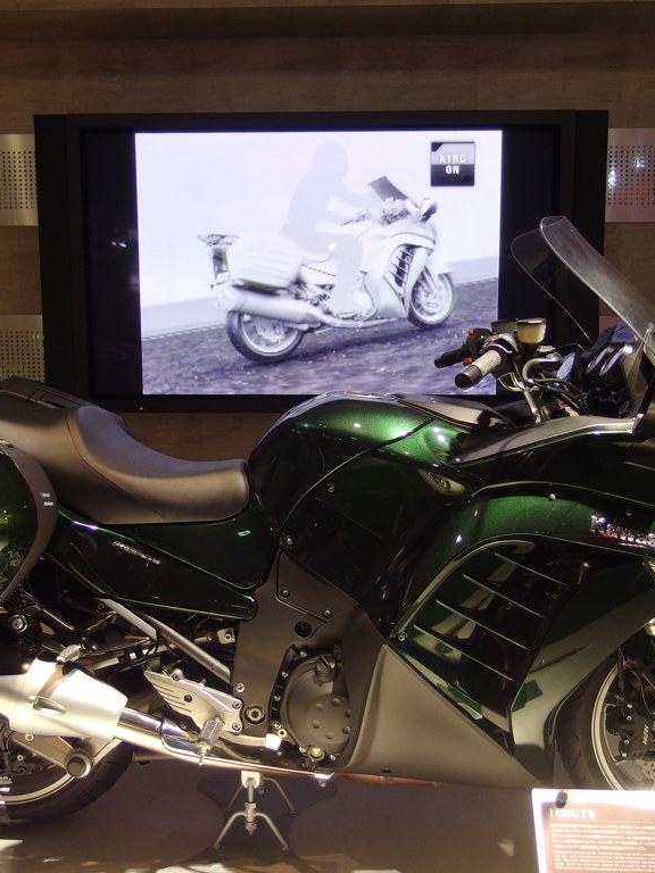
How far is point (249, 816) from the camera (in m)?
2.10
